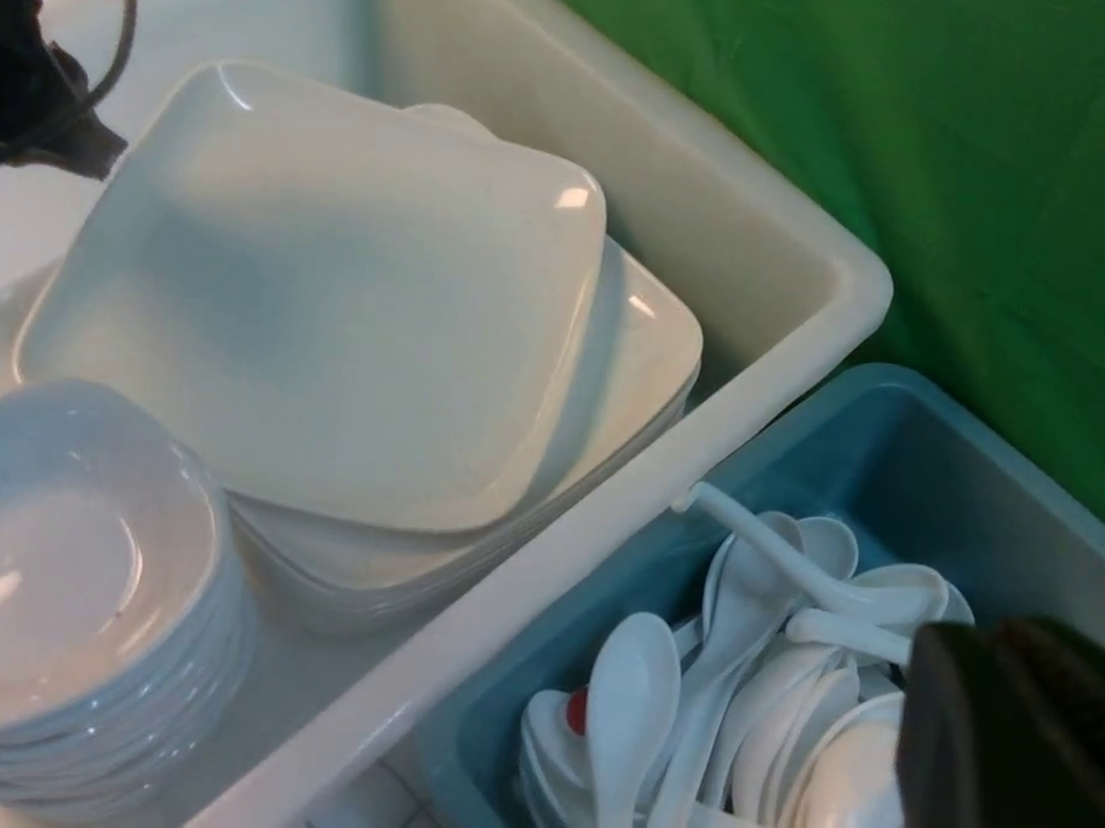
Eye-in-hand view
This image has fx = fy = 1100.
The breadth of the small white dish at <324, 285> is about 24 cm.
The small white dish at <324, 285> is at a depth of 55 cm.
